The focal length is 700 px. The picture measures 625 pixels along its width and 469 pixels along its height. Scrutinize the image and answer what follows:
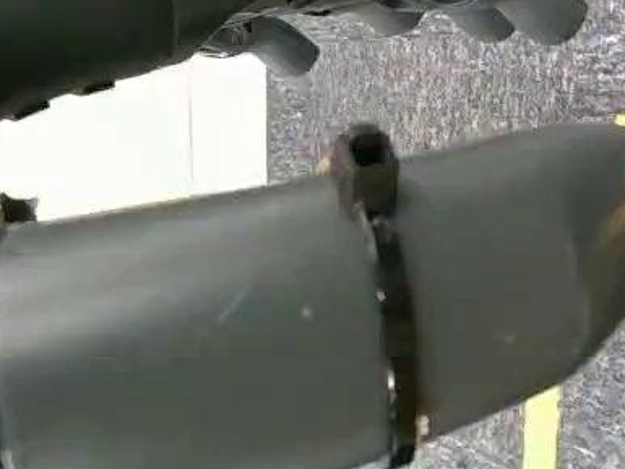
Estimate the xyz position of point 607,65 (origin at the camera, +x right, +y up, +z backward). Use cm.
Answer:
(26.7, 15.3, -59.5)

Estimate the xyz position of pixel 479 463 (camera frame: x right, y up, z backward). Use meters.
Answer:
(0.197, -0.268, -0.805)

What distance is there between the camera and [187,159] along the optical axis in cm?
112.5

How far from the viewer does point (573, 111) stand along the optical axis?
63.3 centimetres

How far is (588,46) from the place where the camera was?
610 mm

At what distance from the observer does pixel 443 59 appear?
2.517 ft

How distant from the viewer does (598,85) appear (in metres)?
0.607

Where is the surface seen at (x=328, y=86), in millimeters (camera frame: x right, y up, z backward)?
(25, 204, -957)

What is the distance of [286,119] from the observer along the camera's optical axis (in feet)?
3.452

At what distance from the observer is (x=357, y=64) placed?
0.895 meters

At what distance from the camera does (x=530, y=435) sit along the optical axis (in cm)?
73.6

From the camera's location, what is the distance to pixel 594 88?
0.609m
